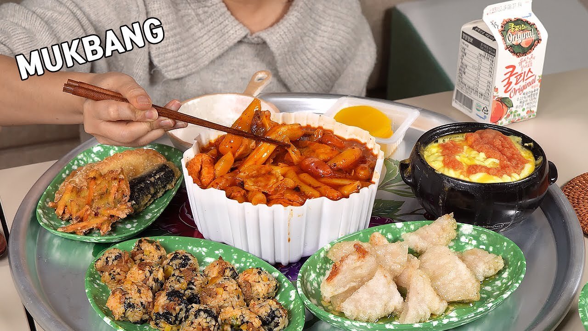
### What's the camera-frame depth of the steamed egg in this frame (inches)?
33.4 in

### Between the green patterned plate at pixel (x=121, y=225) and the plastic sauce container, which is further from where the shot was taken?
the plastic sauce container

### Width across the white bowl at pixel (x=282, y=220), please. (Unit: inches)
6.7 in

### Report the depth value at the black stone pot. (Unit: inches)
32.0 in

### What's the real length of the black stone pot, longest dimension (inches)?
5.4 in

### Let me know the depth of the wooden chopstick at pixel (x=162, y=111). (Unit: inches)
32.6 in

